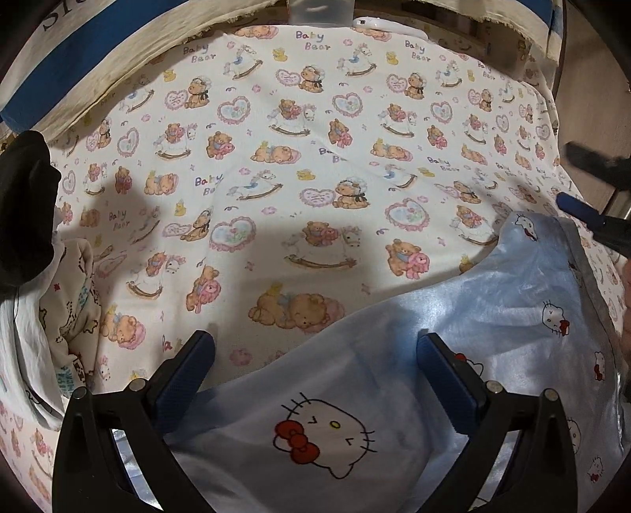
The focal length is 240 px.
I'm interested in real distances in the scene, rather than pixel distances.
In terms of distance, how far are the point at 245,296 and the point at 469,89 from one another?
1.240 feet

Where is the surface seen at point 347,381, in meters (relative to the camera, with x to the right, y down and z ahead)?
(0.013, 0.045, 0.085)

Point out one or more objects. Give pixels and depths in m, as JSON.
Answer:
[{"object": "bear-print sheet", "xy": [299, 165], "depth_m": 0.216}]

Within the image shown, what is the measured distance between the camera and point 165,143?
20.2 centimetres

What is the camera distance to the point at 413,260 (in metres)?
0.149

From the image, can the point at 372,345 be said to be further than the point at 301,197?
No

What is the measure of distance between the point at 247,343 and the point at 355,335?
0.182 feet

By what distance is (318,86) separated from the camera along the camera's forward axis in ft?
0.694

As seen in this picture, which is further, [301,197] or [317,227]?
[301,197]

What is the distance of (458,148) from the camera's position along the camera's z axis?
0.824 feet

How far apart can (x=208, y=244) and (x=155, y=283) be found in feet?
0.161

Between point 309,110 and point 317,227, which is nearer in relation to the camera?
point 317,227

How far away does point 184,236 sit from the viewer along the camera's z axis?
6.99 inches

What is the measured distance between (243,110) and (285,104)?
1.77 inches

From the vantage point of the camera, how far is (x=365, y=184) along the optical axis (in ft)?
0.653

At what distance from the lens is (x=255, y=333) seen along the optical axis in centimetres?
11.9

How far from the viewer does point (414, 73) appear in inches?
8.31

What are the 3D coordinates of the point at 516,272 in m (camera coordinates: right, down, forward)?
(0.144, 0.006, 0.128)
